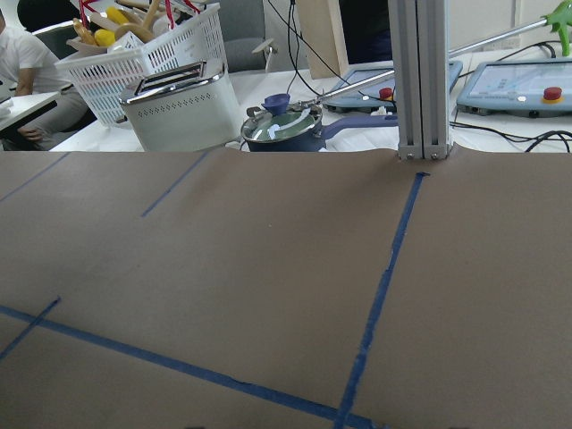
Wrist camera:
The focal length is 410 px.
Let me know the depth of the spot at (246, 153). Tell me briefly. Looks like 29.3 inches.
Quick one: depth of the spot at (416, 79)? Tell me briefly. Approximately 20.0 inches.
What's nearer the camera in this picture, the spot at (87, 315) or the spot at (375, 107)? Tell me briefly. The spot at (87, 315) is closest.
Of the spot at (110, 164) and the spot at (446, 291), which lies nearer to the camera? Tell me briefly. It's the spot at (446, 291).
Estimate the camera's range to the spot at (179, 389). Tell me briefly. 15.3 inches, roughly.
